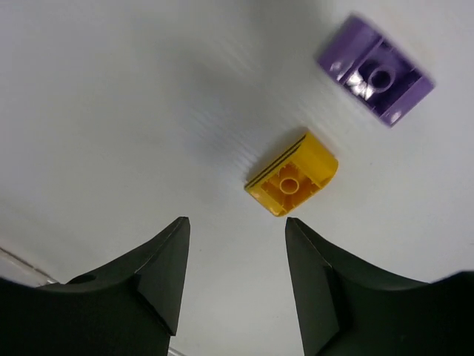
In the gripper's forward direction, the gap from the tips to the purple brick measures 2.6 in.
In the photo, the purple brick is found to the right of the gripper.
